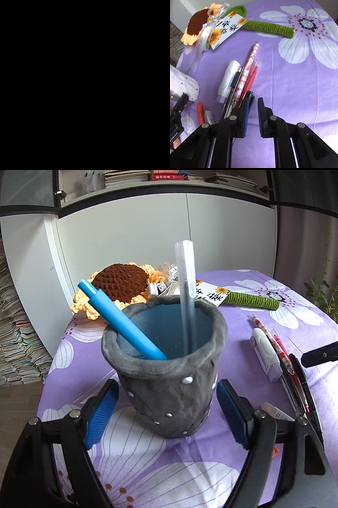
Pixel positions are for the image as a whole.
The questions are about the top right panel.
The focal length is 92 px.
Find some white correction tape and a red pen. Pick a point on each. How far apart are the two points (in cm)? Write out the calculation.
White correction tape: pixel (227, 79), depth ≈ 15.0 cm
Red pen: pixel (251, 79), depth ≈ 15.2 cm
Difference across the image ≈ 4.0 cm
Depth difference = 15.2 - 15.0 = 0.2 cm
Distance = √(difference across the image² + depth difference²) = √(4.0² + 0.2²) = 4.0 cm
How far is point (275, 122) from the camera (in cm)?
6.8
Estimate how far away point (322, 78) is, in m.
0.124
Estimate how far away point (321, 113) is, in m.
0.105
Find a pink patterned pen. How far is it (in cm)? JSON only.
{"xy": [248, 70], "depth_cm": 15.9}
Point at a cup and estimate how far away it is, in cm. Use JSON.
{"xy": [179, 85], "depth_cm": 13.5}
